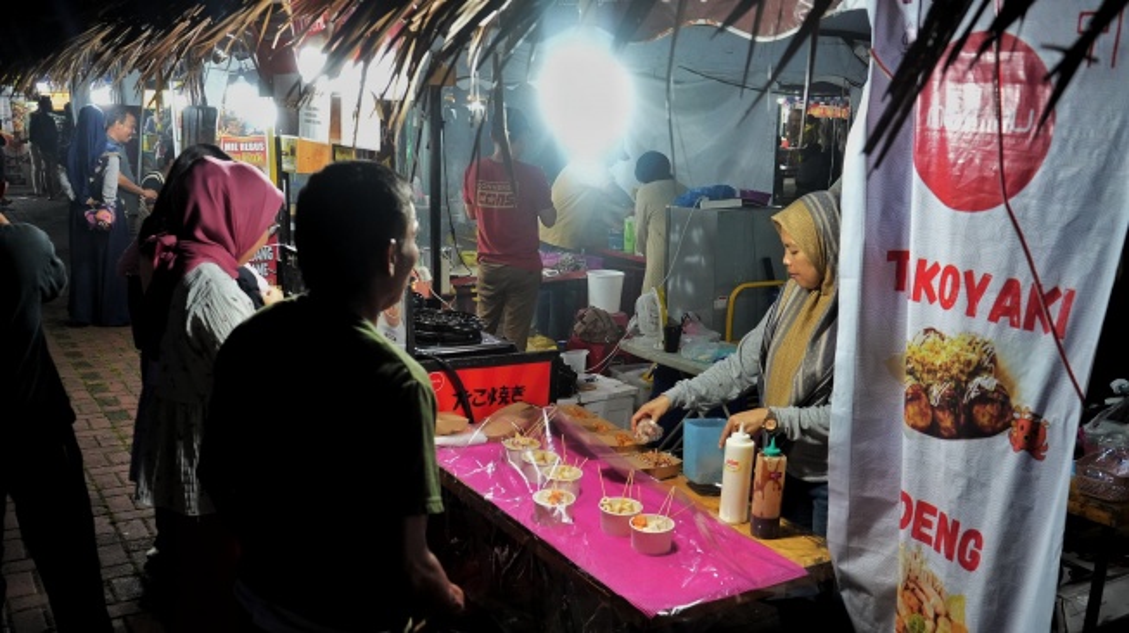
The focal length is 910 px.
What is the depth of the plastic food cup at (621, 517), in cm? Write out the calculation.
Edges: (598, 507), (643, 507)
True size ≈ 15.0 cm
Size in pixels = 643 - 598 = 45 px
Distance = focal length × true size / size in pixels = 910 × 15.0 / 45 = 303.3 cm
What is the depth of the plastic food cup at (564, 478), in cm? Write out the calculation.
Edges: (545, 475), (582, 475)
True size ≈ 13.9 cm
Size in pixels = 582 - 545 = 37 px
Distance = focal length × true size / size in pixels = 910 × 13.9 / 37 = 341.9 cm
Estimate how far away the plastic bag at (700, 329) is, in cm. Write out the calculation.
Edges: (685, 312), (719, 340)
True size ≈ 30.6 cm
Size in pixels = √((719 - 685)² + (340 - 312)²) = 44 px
Distance = focal length × true size / size in pixels = 910 × 30.6 / 44 = 632.9 cm
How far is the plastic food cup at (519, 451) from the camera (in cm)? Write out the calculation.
Edges: (502, 445), (540, 445)
True size ≈ 15.6 cm
Size in pixels = 540 - 502 = 38 px
Distance = focal length × true size / size in pixels = 910 × 15.6 / 38 = 373.6 cm
